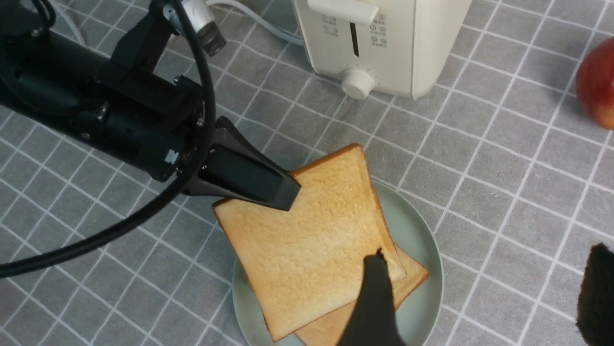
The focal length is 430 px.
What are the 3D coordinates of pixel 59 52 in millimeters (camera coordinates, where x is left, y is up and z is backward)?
(154, 77, -261)

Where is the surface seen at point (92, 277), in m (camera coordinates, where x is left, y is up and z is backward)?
(0.235, -0.101, -0.460)

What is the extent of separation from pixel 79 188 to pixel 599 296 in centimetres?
52.8

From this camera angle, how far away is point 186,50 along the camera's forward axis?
547 millimetres

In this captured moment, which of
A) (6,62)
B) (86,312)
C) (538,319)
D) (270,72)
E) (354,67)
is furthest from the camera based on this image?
(270,72)

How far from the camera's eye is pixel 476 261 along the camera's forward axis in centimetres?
38.3

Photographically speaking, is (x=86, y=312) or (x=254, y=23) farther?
(x=254, y=23)

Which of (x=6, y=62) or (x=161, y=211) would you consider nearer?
(x=6, y=62)

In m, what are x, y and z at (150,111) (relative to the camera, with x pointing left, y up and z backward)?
(0.101, 0.043, -0.267)

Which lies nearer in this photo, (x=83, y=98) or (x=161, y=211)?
(x=83, y=98)

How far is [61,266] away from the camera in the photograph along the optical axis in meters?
0.473

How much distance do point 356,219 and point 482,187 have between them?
14.4cm

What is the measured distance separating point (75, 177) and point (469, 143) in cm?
44.2

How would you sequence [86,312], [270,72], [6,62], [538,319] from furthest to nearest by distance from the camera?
[270,72], [86,312], [538,319], [6,62]

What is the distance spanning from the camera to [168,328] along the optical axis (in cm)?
42.1

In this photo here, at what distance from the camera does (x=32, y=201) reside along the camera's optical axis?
0.514 metres

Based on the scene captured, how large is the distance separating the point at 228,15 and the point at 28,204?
33.0cm

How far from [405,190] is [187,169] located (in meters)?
0.235

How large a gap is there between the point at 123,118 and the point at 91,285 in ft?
0.888

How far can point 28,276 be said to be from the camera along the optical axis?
1.566 feet

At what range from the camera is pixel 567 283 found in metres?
0.362

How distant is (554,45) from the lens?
1.459 feet

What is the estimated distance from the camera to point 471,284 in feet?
1.238
